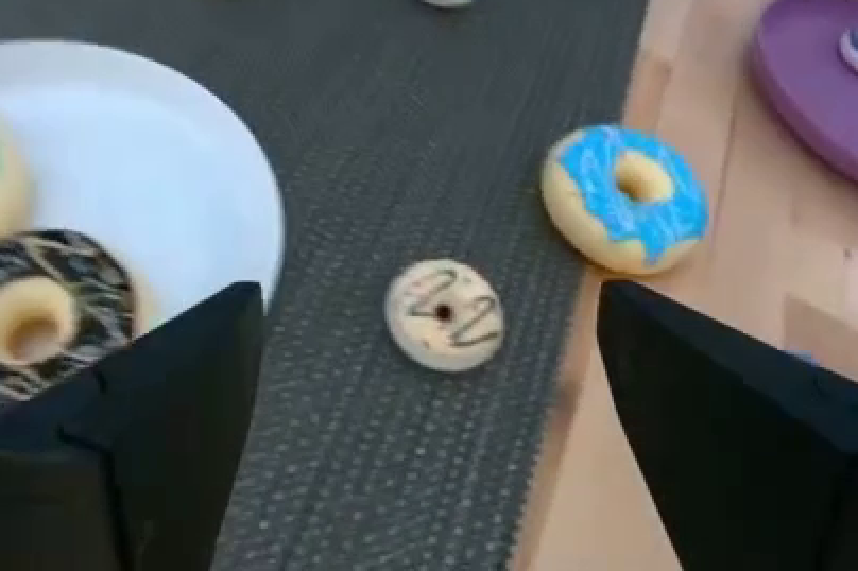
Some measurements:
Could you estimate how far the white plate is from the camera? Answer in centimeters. 30.1 cm
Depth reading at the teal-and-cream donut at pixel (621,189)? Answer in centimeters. 33.6 cm
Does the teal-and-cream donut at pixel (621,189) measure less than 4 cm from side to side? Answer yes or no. No
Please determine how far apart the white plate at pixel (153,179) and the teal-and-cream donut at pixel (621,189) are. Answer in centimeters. 22.0 cm
